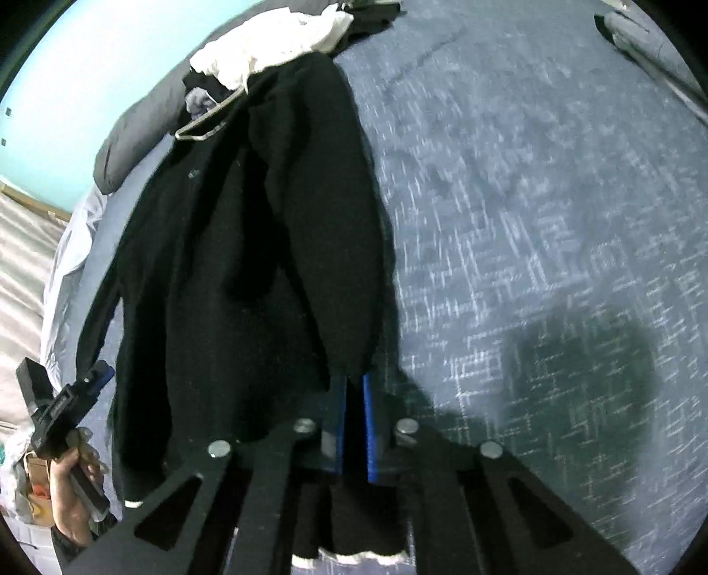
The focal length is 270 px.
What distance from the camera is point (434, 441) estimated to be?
0.234 ft

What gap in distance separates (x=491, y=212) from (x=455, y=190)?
1.04 inches

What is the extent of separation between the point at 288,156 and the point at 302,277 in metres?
0.111

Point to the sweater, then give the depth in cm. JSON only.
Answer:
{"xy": [248, 248], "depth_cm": 16.8}

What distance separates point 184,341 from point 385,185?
0.173 m

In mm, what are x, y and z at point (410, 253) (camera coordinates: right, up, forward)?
(30, 26, 141)

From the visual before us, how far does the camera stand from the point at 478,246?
0.124 metres

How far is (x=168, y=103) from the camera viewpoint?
546mm

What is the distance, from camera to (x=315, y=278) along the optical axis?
0.510ft

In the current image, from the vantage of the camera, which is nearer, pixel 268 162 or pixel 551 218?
pixel 551 218

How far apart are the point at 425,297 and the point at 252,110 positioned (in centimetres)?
26.2

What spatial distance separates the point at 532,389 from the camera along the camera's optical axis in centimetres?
9.0

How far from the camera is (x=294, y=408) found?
13.3cm

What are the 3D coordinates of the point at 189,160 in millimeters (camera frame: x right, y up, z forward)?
(-275, 235, 346)

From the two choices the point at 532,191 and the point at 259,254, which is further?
the point at 259,254

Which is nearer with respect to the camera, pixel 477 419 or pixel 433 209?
pixel 477 419

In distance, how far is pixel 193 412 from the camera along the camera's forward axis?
0.140 m

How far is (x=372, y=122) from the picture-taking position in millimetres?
191
